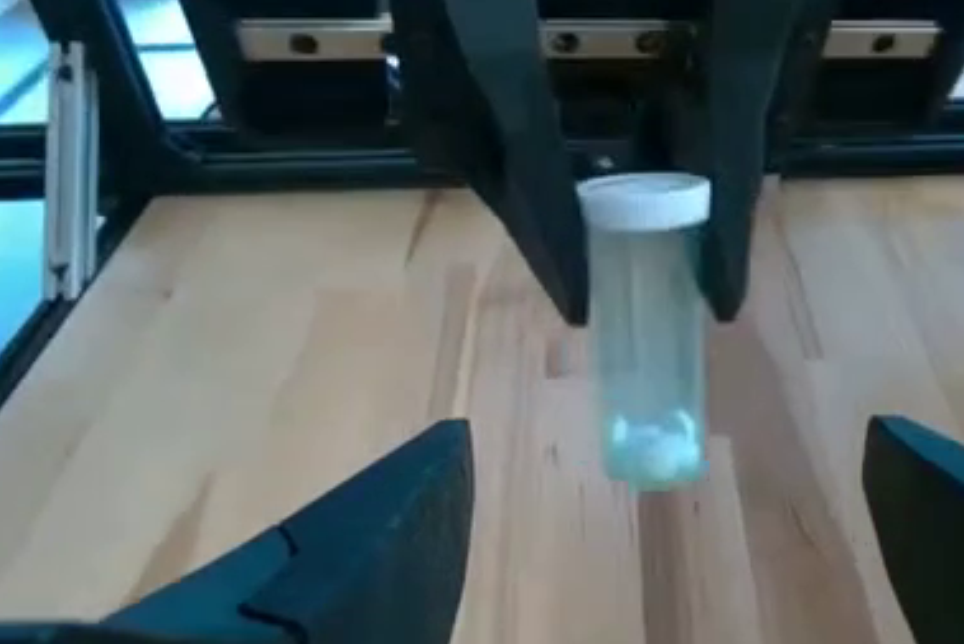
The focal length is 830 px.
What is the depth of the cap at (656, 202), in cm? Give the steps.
Real span ≈ 2.5 cm
Endpoints: (581, 202), (708, 202)
Span in the image = 708 − 581 = 127 px
Distance from the camera = focal length × real span ÷ span in the image = 830 × 2.5 ÷ 127 = 16.3 cm
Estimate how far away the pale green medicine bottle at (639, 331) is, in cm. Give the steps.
Real span ≈ 2.3 cm
Endpoints: (594, 335), (704, 327)
Span in the image = √((704 − 594)² + (335 − 327)²) = 110 px
Distance from the camera = focal length × real span ÷ span in the image = 830 × 2.3 ÷ 110 = 17.4 cm
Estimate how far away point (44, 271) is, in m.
0.473
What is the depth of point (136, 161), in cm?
53.2
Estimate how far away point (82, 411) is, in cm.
40.5
